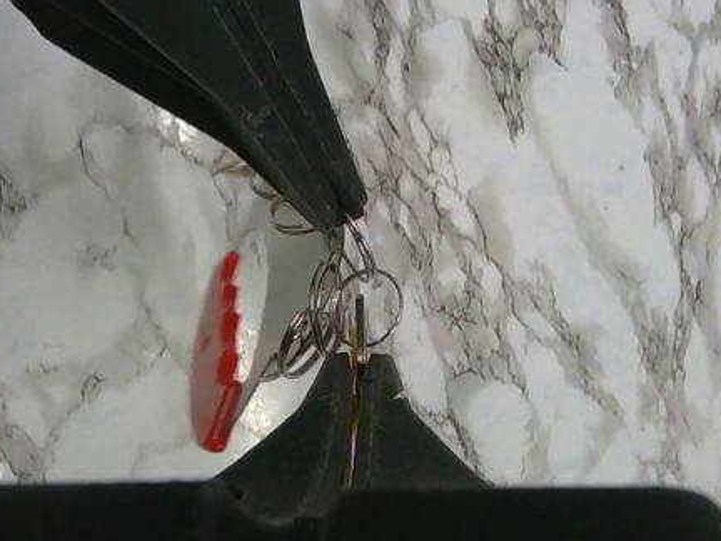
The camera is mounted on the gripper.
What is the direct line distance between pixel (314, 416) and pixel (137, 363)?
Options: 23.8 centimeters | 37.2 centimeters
23.8 centimeters
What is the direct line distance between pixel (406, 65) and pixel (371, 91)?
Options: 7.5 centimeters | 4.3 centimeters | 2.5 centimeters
2.5 centimeters
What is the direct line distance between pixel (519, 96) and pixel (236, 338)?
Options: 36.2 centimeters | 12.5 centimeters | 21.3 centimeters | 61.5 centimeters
21.3 centimeters
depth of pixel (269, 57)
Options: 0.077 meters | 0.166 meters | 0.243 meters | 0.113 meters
0.113 meters
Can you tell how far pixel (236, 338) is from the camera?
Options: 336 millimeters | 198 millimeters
336 millimeters
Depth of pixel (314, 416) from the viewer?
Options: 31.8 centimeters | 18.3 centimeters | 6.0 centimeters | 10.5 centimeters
10.5 centimeters
